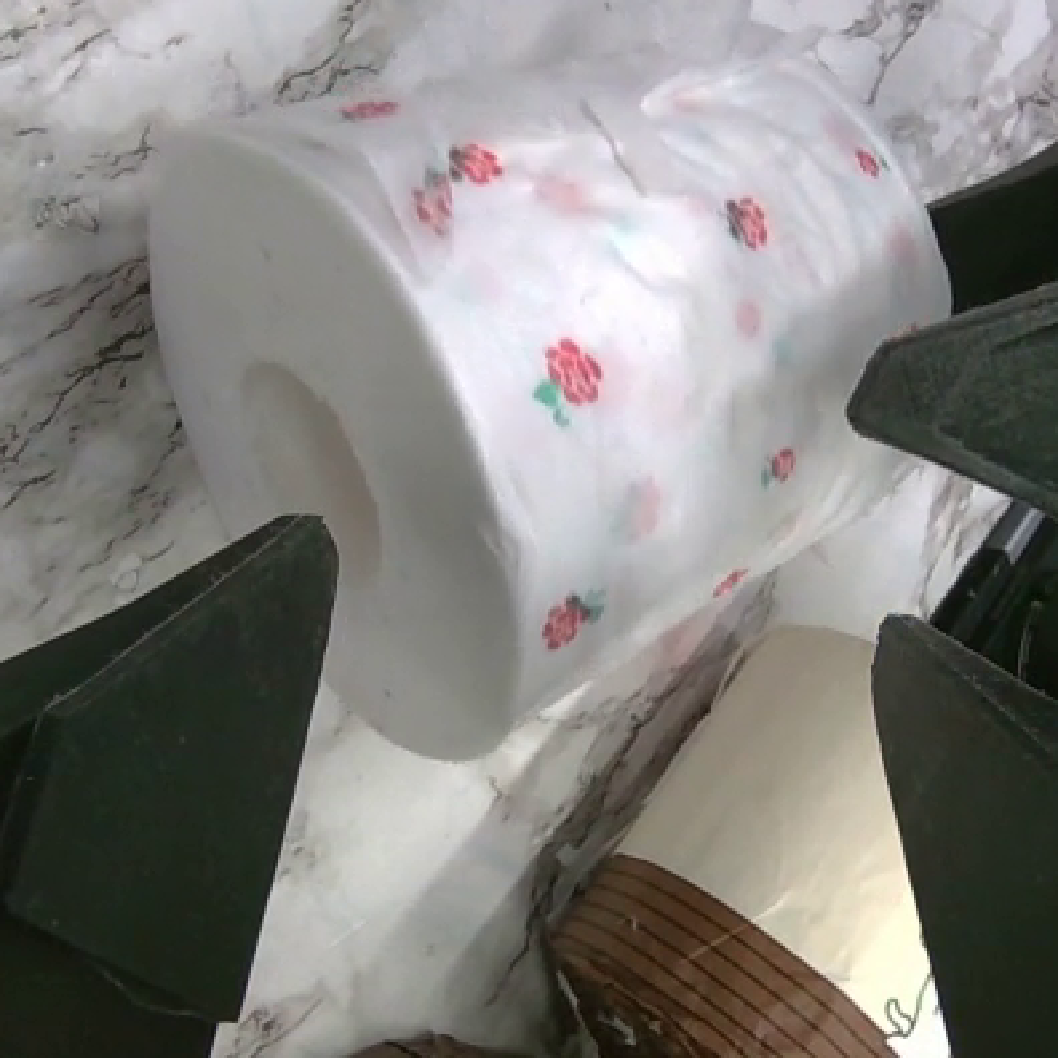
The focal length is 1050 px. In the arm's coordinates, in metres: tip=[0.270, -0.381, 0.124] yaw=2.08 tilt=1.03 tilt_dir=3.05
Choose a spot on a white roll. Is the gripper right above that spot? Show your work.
White roll: pixel (538, 329)
Going straight down, the gripper lands at: (587, 641)
Error right in the image ≈ -0.011 m
Error up in the image ≈ 0.043 m
Image right, in the arm's axes = (cos(yaw), sin(yaw)) = (cos(2.08), sin(2.08)) = (-0.487, 0.873)
Image up, in the arm's axes = (-sin(yaw), cos(yaw)) = (-0.873, -0.487)
Move = error right * image right + error up * image up = -0.011 * (-0.487, 0.873) + 0.043 * (-0.873, -0.487) = (-0.032, -0.031) m
Goal = tip + move = (0.270, -0.381) + (-0.032, -0.031) = (0.238, -0.412) m
Distance to move = sqrt((-0.032)^2 + (-0.031)^2) = 0.045 m
Lined up (within 0.02 m)? 0.045 >= 0.02, so no
